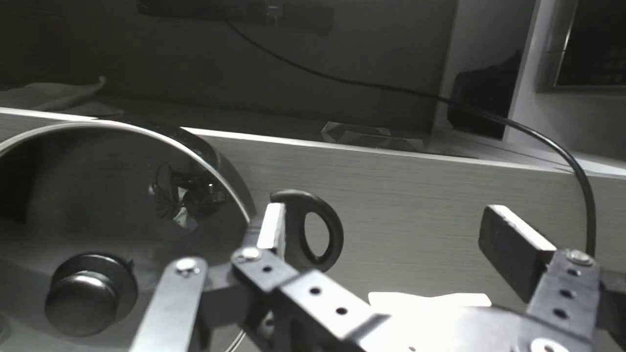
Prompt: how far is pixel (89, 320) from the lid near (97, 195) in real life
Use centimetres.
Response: 18.0 cm

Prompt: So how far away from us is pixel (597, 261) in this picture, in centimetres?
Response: 46.2 cm

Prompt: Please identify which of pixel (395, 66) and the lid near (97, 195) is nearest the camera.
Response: the lid near (97, 195)

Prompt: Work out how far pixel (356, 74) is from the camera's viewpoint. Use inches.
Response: 47.2 in

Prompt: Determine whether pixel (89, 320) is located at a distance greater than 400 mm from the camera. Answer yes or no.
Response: no

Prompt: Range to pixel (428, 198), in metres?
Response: 0.426 m

